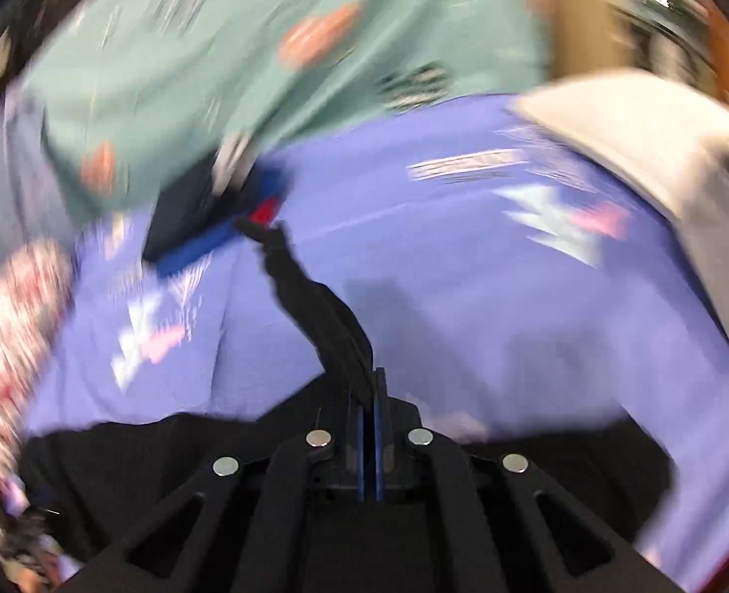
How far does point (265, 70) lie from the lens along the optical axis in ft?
1.429

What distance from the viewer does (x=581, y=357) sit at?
192mm

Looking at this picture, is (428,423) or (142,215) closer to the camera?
(428,423)

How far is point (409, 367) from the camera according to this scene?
0.757ft

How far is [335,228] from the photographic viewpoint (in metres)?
0.369

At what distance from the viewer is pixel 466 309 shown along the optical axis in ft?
0.831

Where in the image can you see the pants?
(151,453)

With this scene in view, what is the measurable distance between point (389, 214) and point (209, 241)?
0.836ft

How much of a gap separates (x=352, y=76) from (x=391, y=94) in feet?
0.315

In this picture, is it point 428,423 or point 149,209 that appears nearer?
point 428,423

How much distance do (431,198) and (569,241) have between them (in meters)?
0.179

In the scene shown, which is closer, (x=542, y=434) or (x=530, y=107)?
(x=542, y=434)

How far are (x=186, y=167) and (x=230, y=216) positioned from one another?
14.8 cm

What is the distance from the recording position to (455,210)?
0.343 m

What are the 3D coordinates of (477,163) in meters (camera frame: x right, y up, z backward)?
(0.165, 0.196, -0.395)

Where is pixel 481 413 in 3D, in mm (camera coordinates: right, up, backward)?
(82, -82, -191)

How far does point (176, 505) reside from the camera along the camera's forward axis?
4.7 cm

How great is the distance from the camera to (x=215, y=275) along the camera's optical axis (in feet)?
1.237
